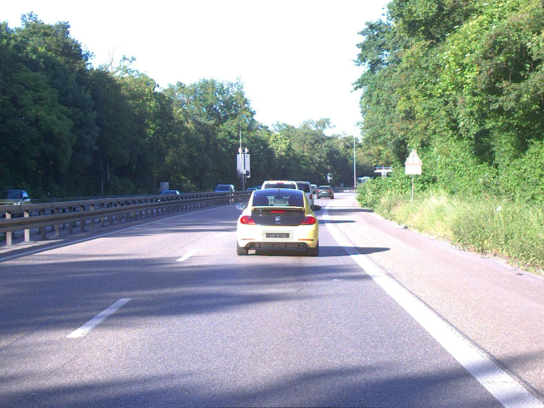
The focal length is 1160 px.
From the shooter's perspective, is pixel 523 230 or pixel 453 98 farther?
pixel 453 98

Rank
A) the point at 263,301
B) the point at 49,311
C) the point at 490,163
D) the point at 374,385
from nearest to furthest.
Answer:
the point at 374,385
the point at 49,311
the point at 263,301
the point at 490,163

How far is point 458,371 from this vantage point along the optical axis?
31.6 feet

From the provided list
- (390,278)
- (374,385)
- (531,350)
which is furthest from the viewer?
(390,278)

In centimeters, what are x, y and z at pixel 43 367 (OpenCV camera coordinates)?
(-190, 134, 970)

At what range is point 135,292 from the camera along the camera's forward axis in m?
16.5

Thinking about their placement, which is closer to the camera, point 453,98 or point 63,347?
point 63,347

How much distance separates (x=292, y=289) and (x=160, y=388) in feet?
27.4

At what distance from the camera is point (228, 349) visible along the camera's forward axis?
426 inches

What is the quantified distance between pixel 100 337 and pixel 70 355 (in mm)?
1165

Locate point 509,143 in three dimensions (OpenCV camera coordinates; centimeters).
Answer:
(924, -232, 4514)

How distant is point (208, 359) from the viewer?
1013 centimetres

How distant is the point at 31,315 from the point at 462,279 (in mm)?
8193

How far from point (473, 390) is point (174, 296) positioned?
24.9 feet

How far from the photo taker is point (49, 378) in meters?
9.13

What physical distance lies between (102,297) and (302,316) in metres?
3.27

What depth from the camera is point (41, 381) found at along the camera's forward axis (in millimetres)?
9006

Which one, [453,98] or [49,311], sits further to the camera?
[453,98]

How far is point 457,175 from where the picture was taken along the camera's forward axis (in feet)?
200

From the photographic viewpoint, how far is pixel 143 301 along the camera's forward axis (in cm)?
1514

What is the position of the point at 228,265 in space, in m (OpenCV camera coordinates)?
(-0.82, 1.15, 21.89)

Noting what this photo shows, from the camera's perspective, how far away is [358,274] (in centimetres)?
1991

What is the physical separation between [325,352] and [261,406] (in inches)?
106
